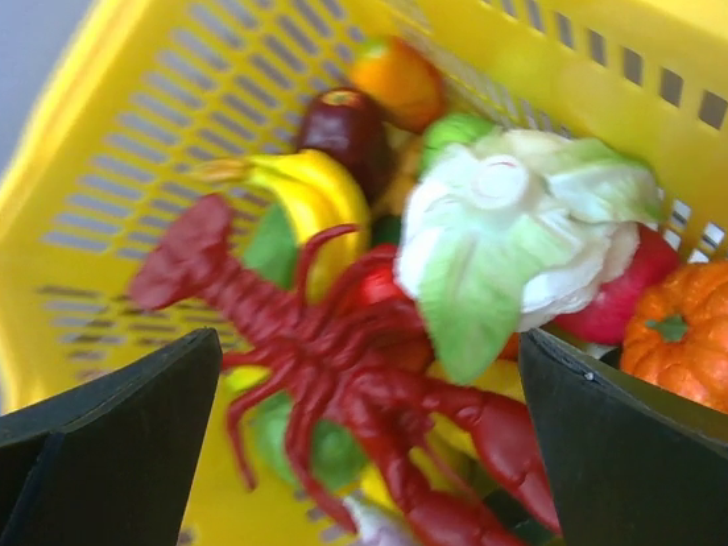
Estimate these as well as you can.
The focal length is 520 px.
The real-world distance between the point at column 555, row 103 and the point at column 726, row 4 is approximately 13 centimeters.
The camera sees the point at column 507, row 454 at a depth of 26 centimeters.
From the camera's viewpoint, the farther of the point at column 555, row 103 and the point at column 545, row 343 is the point at column 555, row 103.
